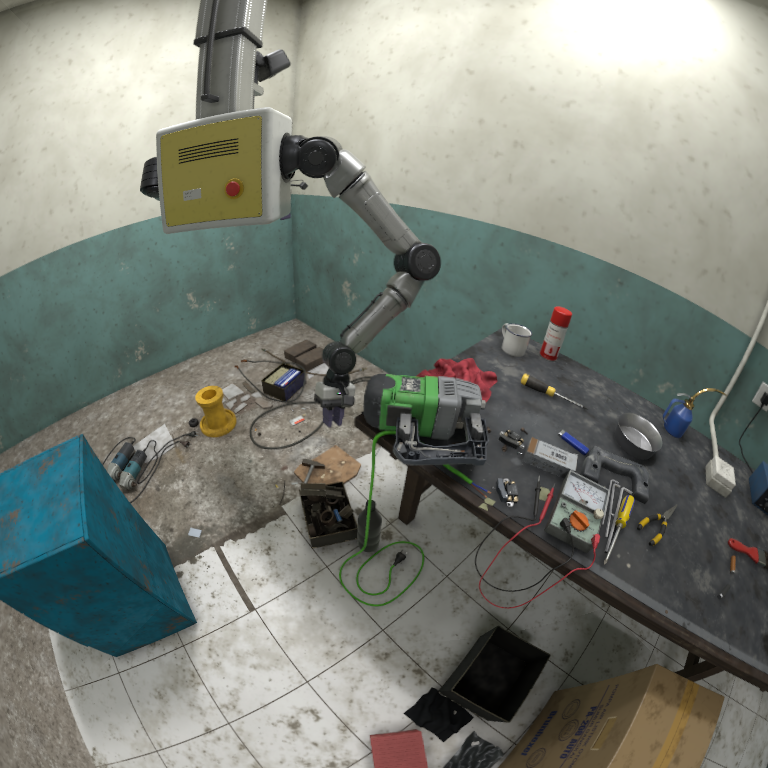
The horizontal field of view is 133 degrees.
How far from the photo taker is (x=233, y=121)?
0.489m

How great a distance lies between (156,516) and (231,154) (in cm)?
134.2

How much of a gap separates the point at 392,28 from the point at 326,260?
4.905 ft

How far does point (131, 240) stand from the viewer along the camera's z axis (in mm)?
1380

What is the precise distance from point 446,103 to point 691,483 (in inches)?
63.97

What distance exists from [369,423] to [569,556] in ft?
1.578

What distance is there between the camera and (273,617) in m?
0.858

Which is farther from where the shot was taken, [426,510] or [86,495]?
[426,510]

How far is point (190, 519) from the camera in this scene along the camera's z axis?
1110 millimetres

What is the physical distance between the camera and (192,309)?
189.8 cm

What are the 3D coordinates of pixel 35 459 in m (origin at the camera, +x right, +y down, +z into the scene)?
(-0.944, 0.204, 0.517)

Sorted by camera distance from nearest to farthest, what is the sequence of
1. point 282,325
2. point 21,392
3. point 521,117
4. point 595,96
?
point 595,96
point 521,117
point 21,392
point 282,325

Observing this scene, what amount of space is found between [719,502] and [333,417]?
112.8cm

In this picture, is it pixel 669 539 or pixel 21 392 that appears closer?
pixel 669 539

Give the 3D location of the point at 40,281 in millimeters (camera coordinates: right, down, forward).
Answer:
(-1875, -559, 1034)

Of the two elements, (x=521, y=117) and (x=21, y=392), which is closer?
(x=521, y=117)

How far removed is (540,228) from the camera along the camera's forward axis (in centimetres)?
105.4

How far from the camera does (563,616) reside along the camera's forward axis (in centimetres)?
86.7

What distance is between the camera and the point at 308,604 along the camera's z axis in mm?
915

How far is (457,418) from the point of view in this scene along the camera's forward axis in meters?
0.662

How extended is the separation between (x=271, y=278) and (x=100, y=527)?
2.072 m

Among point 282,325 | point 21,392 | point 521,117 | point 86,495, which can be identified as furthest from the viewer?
point 282,325

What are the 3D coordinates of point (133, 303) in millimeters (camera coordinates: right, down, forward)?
(-1521, -489, 1564)
